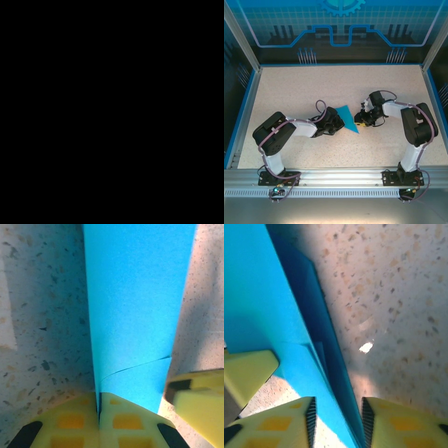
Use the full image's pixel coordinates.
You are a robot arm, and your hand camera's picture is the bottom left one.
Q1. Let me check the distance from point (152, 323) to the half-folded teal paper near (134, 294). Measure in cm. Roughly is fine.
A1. Approximately 3 centimetres.

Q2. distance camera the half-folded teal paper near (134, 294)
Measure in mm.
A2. Approximately 105 millimetres.

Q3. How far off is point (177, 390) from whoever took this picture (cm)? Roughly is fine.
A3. Approximately 15 centimetres.

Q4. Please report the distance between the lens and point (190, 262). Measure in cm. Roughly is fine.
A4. Approximately 16 centimetres.

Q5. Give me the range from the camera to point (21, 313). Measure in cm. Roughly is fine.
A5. Approximately 6 centimetres.

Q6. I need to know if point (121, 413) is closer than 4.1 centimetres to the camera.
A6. No.

